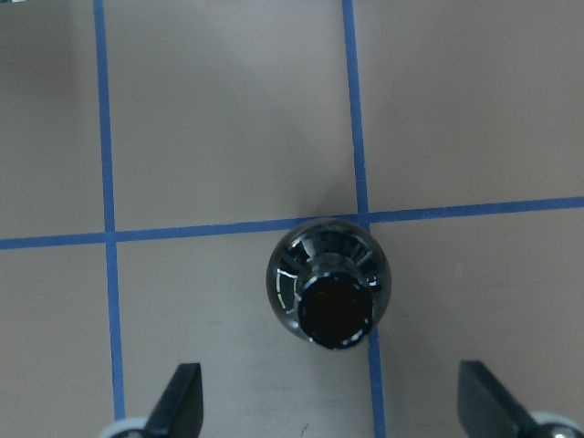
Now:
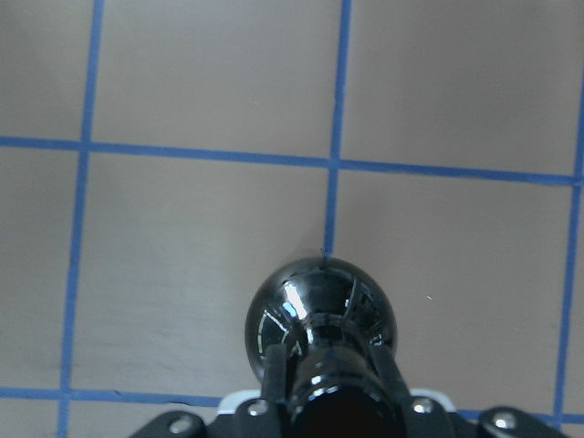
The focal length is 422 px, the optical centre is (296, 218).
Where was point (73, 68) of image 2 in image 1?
[338, 141]
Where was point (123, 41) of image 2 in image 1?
[385, 105]
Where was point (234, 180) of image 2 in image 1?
[525, 230]
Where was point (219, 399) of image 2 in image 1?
out of view
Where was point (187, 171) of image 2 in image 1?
[474, 228]
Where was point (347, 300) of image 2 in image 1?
out of view
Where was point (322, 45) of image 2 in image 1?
out of view
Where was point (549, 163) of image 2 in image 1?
out of view
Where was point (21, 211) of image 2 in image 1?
hidden
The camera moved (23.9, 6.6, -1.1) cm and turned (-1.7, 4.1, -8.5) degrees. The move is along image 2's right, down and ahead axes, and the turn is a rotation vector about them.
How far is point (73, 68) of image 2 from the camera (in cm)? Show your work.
Match in image 1: (338, 141)
Lens distortion: small
Corrected for the turn = (338, 141) rotated by (1.7, -4.1, 8.5) degrees = (320, 133)
Disparity in x = 320 − 73 = 247 px
Pixels from centre = 320 − 296 = 24 px
Depth = (focal length × move right − pixels from centre × move ahead) / disparity = (422 × 23.9 − 24 × (-1.1)) / 247 = (10085.8 − (-26.4)) / 247 = 10112.2 / 247 = 40.9 cm
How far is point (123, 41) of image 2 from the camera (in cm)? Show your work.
Match in image 1: (385, 105)
Lens distortion: small
Corrected for the turn = (385, 105) rotated by (1.7, -4.1, 8.5) degrees = (371, 105)
Disparity in x = 371 − 123 = 248 px
Pixels from centre = 371 − 296 = 75 px
Depth = (focal length × move right − pixels from centre × move ahead) / disparity = (422 × 23.9 − 75 × (-1.1)) / 248 = (10085.8 − (-82.5)) / 248 = 10168.3 / 248 = 41.0 cm
